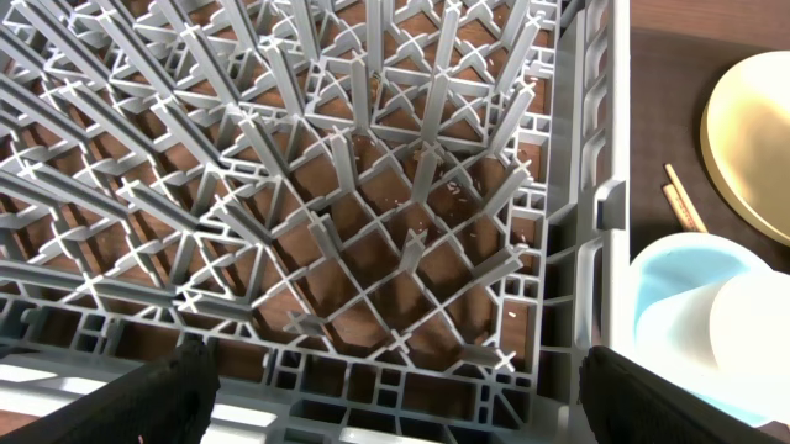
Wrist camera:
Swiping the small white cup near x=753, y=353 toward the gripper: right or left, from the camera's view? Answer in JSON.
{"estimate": "left"}
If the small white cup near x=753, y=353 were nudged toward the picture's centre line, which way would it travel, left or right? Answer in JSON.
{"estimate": "left"}
